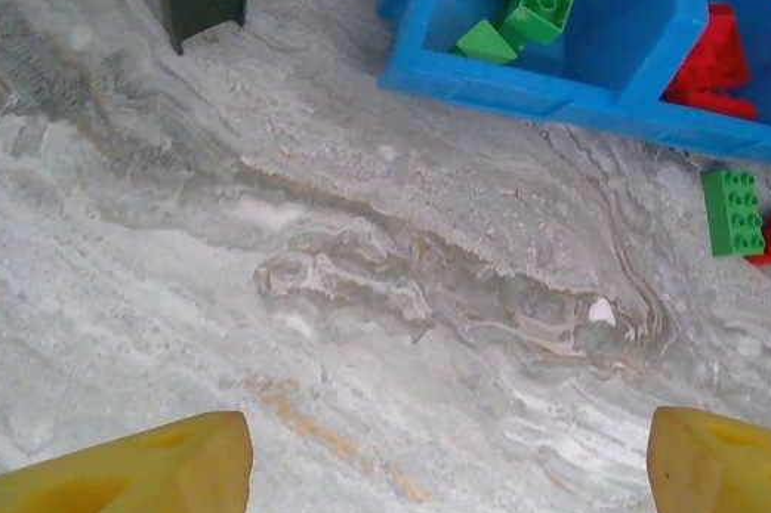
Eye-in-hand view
### Swiping the green brick at x=542, y=2 away from the gripper: right or left, from the camera's view?
right

### If an outpainting tool extended the scene outward past the green lego at x=730, y=189, away from the green brick at x=542, y=2, which border would grow, right or left?
right

